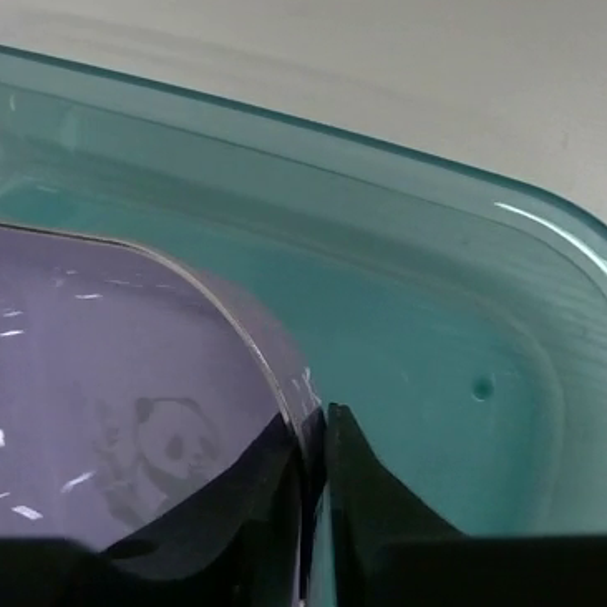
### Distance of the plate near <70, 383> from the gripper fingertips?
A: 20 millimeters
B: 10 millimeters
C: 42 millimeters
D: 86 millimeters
D

